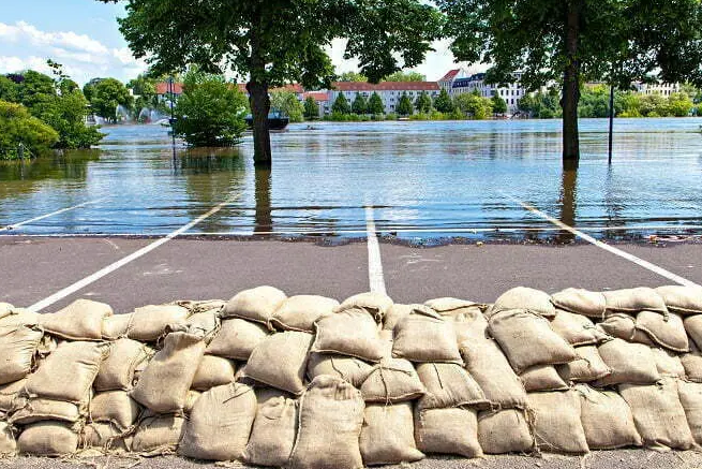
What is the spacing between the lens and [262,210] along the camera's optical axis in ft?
40.5

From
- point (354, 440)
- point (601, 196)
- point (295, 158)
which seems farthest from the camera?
point (295, 158)

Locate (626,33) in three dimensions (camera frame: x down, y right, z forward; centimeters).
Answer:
(-586, 806, 2005)

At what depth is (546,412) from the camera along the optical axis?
357cm

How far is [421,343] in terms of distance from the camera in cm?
375

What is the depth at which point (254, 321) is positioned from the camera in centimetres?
397

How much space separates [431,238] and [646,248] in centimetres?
265

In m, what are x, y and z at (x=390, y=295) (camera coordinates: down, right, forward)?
(0.55, 0.36, 6.28)

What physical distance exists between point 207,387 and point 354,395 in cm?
81

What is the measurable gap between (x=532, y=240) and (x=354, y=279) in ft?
10.1

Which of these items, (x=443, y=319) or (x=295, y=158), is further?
(x=295, y=158)

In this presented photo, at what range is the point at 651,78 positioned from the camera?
73.8ft

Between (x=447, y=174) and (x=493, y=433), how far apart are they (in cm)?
1605

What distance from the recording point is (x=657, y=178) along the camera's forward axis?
17202 mm

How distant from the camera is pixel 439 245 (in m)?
8.75

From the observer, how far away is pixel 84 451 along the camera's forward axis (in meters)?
3.60

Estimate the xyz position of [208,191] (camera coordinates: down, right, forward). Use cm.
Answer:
(-96, -318, 1556)

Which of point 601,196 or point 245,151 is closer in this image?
point 601,196

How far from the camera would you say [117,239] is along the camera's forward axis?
9.48m

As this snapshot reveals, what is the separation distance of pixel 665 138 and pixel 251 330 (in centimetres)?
4142

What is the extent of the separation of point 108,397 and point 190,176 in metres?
16.3

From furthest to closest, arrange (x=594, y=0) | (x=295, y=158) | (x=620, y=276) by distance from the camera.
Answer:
1. (x=295, y=158)
2. (x=594, y=0)
3. (x=620, y=276)

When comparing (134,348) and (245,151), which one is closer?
(134,348)
